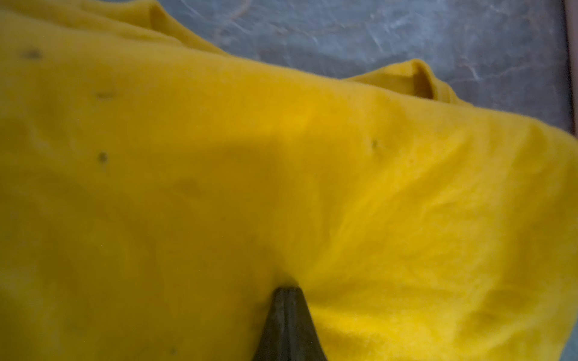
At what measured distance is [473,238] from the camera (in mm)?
103

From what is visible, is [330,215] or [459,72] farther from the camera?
[459,72]

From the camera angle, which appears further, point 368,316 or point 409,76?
point 409,76

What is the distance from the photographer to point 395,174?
9.7 centimetres

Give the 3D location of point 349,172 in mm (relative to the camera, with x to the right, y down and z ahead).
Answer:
(29, -4, 94)

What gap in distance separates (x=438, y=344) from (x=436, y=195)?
0.069 m

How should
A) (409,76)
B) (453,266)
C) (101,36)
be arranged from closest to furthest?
1. (101,36)
2. (453,266)
3. (409,76)

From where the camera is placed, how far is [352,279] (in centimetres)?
9.6

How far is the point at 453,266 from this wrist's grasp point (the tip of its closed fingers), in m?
0.083

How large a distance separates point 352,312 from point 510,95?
18.5 centimetres

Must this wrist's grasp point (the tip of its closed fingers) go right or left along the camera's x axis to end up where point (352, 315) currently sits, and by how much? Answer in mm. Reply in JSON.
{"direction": "right", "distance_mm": 31}

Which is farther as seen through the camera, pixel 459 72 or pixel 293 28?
pixel 459 72

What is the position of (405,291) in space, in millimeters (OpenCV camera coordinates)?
(57, 50, 97)

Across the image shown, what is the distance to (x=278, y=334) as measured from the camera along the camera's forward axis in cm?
6.5

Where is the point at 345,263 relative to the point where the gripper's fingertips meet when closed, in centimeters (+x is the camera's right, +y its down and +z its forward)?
(2.7, -1.4, 0.0)

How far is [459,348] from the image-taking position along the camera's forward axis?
0.331 ft

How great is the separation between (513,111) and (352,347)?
19.0 centimetres

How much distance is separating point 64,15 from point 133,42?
0.085ft

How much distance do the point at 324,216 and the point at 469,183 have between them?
8.0cm

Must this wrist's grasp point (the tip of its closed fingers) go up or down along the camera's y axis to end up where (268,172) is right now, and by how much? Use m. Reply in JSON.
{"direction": "up", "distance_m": 0.054}

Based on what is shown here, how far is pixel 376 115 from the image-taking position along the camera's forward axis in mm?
100

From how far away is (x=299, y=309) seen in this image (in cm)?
7.7

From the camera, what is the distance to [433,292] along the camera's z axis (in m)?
0.098

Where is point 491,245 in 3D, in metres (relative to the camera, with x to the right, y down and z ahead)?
(0.106, 0.031, 0.104)

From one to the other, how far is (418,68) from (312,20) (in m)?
0.069

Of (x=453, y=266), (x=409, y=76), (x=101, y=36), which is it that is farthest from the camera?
(x=409, y=76)

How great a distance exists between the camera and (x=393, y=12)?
0.389 feet
